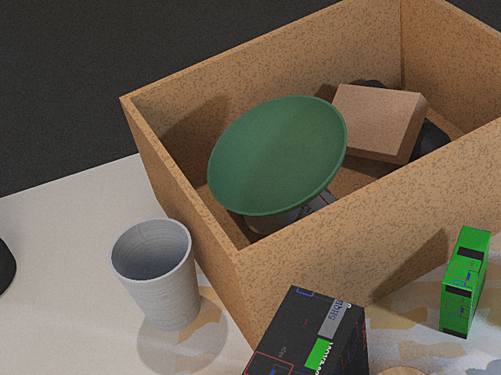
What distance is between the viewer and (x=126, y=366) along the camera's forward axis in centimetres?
73.5

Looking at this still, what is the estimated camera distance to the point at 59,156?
2311 mm

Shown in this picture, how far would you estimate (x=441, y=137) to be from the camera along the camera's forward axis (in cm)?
82.2

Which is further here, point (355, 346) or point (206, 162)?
point (206, 162)

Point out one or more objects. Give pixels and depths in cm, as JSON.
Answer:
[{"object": "cup", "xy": [153, 259], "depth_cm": 76.6}, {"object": "bowl", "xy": [278, 156], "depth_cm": 75.1}]

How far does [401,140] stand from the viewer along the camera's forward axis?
31.60 inches

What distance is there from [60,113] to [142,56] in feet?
1.334

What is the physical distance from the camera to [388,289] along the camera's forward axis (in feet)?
2.426

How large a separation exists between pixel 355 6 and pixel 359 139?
0.175 metres

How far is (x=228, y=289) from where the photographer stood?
0.684 metres

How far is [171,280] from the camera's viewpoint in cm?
68.5

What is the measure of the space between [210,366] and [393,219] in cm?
24.5

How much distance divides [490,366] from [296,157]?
0.287 m

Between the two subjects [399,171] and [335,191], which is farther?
[335,191]

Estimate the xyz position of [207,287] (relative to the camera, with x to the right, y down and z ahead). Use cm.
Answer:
(-4.9, 11.6, 79.4)

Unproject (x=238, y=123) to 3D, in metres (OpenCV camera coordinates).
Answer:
(-0.014, -0.071, 0.765)

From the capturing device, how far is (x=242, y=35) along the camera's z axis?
104.82 inches

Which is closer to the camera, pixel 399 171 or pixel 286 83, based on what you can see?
pixel 399 171
